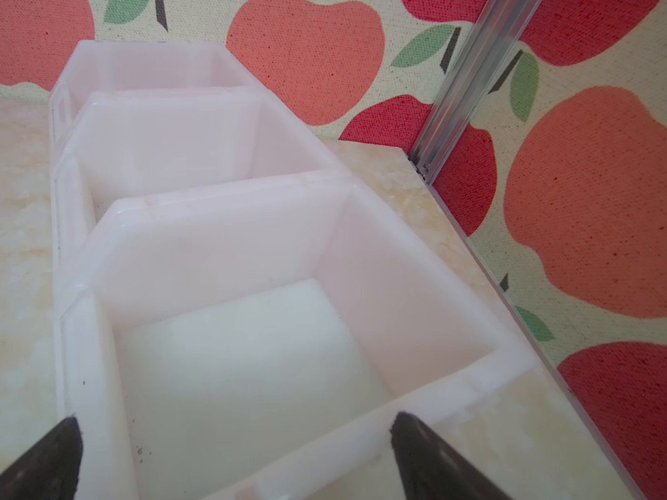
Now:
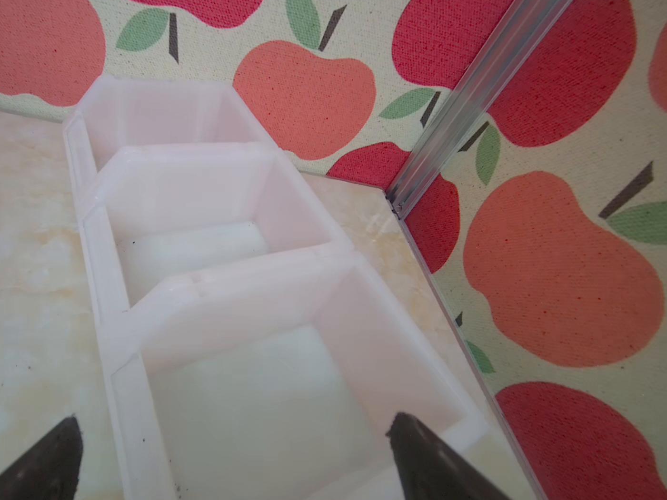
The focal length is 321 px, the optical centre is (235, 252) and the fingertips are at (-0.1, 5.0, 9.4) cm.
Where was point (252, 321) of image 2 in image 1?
[233, 264]
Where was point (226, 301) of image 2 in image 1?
[190, 228]
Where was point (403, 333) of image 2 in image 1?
[415, 259]
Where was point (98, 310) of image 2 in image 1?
[57, 257]
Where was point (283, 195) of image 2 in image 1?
[275, 138]
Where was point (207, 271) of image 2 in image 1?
[166, 194]
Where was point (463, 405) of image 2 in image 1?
[498, 336]
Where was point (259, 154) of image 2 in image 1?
[246, 96]
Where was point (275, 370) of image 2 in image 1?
[268, 327]
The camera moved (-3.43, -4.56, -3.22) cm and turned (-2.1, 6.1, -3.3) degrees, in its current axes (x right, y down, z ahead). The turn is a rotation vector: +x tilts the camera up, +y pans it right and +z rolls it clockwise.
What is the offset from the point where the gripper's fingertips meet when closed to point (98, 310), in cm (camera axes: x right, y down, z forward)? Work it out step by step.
Match in image 1: (57, 257)
Lens distortion: small
Corrected for the turn = (57, 257) rotated by (2.1, -6.1, 3.3) degrees = (10, 233)
Parallax in x = 10 - 98 = -88 px
Pixels from centre = 10 - 235 = -225 px
Depth = (focal length * move right - pixels from centre * move ahead) / parallax = (321 * (-3.43) - (-225) * (-3.22)) / (-88) = (-1101.03 - 724.5) / (-88) = -1825.53 / (-88) = 20.7 cm
Right of the camera ≈ -8.9 cm
Down from the camera ≈ 3.5 cm
From the fingertips = (right, down, depth) - fingertips = (-8.9, 3.5, 20.7) - (-0.1, 5.0, 9.4) = (-8.8, -1.5, 11.3) cm
Between the fingers? no
